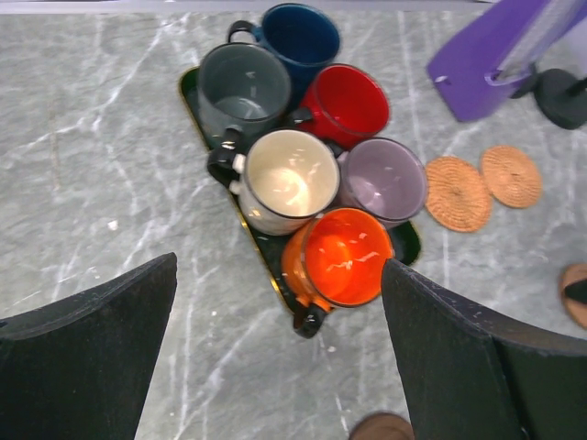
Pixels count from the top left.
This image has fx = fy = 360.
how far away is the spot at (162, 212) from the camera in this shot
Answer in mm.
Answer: 377 mm
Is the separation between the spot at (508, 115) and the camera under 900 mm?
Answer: yes
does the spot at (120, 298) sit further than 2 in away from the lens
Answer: yes
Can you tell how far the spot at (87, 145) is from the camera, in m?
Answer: 0.379 m
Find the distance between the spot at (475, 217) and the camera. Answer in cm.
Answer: 46.8 cm
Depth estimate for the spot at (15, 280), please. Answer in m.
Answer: 0.325 m
